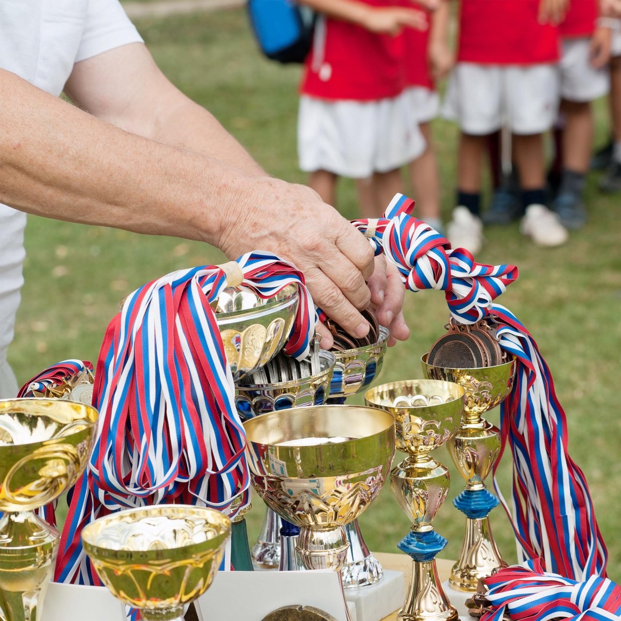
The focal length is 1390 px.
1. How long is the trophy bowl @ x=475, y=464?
about 0.2 m
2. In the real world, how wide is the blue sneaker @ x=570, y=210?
about 0.1 m
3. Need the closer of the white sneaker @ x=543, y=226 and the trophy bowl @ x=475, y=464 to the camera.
the trophy bowl
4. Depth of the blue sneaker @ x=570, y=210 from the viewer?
about 4.4 m
